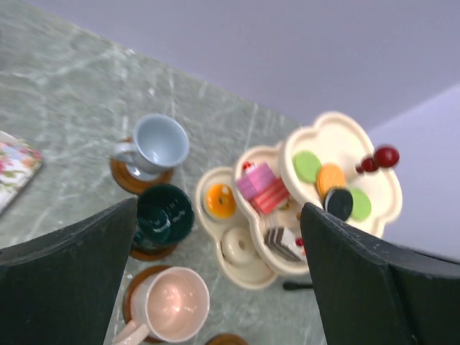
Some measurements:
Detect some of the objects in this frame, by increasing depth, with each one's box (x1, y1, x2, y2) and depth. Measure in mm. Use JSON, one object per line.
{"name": "black macaron", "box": [323, 188, 353, 221], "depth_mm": 346}
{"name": "green macaron", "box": [293, 151, 321, 183], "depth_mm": 358}
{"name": "orange macaron", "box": [316, 163, 346, 199], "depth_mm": 360}
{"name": "green macaron", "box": [349, 188, 372, 221], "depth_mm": 375}
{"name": "toy cake slice", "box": [265, 226, 306, 262], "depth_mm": 395}
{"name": "pink mug", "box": [112, 267, 210, 345], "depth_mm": 407}
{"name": "toy cake slice", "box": [236, 162, 276, 201], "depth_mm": 415}
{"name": "toy cake slice", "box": [250, 178, 290, 215], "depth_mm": 421}
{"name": "brown wooden coaster", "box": [122, 265, 171, 344], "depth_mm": 433}
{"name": "brown wooden coaster", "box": [129, 244, 178, 262], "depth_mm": 443}
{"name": "dark green mug", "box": [133, 184, 194, 254], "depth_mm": 456}
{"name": "brown wooden coaster", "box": [110, 137, 173, 195], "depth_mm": 465}
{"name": "light blue mug", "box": [112, 114, 190, 181], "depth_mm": 468}
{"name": "toy donut", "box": [221, 227, 256, 267], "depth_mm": 519}
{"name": "white tiered dessert stand", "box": [194, 112, 402, 290], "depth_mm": 522}
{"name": "toy donut", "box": [204, 184, 236, 220], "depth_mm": 525}

